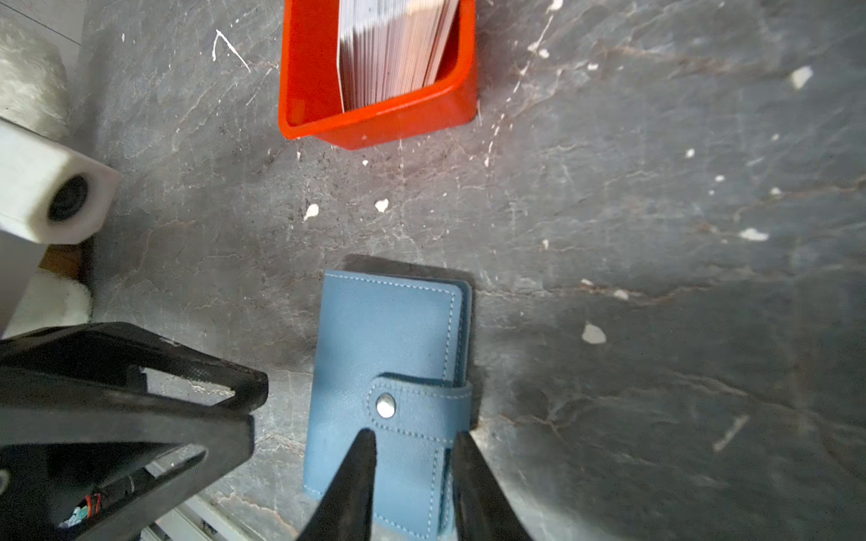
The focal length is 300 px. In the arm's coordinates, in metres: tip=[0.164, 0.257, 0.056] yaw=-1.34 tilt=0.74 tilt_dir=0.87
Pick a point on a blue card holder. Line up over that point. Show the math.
Blue card holder: pixel (392, 348)
Going straight down, the gripper lands at: (448, 413)
Gap right in the image ≈ -0.027 m
Gap up in the image ≈ 0.023 m
Image right, in the arm's axes = (cos(yaw), sin(yaw)) = (cos(-1.34), sin(-1.34)) = (0.229, -0.973)
Image up, in the arm's axes = (-sin(yaw), cos(yaw)) = (0.973, 0.229)
Move = gap right · image right + gap up · image up = -0.027 · (0.229, -0.973) + 0.023 · (0.973, 0.229) = (0.016, 0.032) m
New position = tip + move = (0.164, 0.257) + (0.016, 0.032) = (0.180, 0.289) m
Length of the move = √(0.016² + 0.032²) = 0.036 m
Lined up before the move (within 0.02 m)? 0.036 ≥ 0.02, so no
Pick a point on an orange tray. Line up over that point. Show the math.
Orange tray: pixel (314, 53)
Going straight down, the gripper lands at: (448, 413)
Gap right in the image ≈ -0.066 m
Gap up in the image ≈ 0.162 m
Image right, in the arm's axes = (cos(yaw), sin(yaw)) = (cos(-1.34), sin(-1.34)) = (0.229, -0.973)
Image up, in the arm's axes = (-sin(yaw), cos(yaw)) = (0.973, 0.229)
Move = gap right · image right + gap up · image up = -0.066 · (0.229, -0.973) + 0.162 · (0.973, 0.229) = (0.143, 0.101) m
New position = tip + move = (0.164, 0.257) + (0.143, 0.101) = (0.307, 0.358) m
Length of the move = √(0.143² + 0.101²) = 0.175 m
Lined up before the move (within 0.02 m)? 0.175 ≥ 0.02, so no
